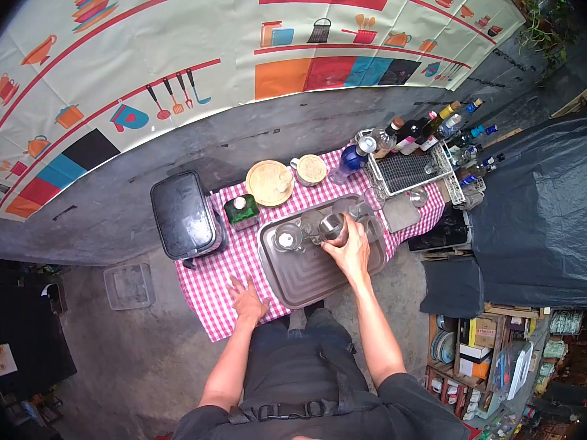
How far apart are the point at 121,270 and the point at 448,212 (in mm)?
2124

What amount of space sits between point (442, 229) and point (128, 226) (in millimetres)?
1612

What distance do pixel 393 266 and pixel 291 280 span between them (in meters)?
1.074

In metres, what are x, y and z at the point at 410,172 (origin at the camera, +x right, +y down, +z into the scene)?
(0.482, -0.198, 0.830)

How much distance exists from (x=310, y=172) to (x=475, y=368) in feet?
5.546

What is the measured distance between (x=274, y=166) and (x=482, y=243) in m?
1.183

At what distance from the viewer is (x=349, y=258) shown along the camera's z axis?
49.3 cm

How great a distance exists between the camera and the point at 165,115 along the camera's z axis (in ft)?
1.138

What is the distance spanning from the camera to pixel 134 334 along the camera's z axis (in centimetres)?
113.1

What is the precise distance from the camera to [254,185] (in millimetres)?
714

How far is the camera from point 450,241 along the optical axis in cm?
115.2

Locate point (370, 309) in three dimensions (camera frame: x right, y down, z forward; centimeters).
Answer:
(16.6, 19.4, 44.2)

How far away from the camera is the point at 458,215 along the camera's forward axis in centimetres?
104.6

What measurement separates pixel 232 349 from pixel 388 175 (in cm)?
78.3

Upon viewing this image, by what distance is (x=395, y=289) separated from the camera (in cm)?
148.9

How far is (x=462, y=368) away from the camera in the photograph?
40.06 inches

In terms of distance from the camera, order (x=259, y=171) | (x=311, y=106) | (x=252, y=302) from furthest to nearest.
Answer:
(x=259, y=171) → (x=252, y=302) → (x=311, y=106)

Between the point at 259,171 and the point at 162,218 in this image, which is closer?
the point at 162,218

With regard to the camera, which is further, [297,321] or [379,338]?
[297,321]

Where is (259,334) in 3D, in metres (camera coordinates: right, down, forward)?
(-0.111, 0.364, 0.652)

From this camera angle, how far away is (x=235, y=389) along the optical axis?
381mm

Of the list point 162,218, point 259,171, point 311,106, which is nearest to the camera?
point 162,218

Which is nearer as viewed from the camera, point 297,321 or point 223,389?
point 223,389
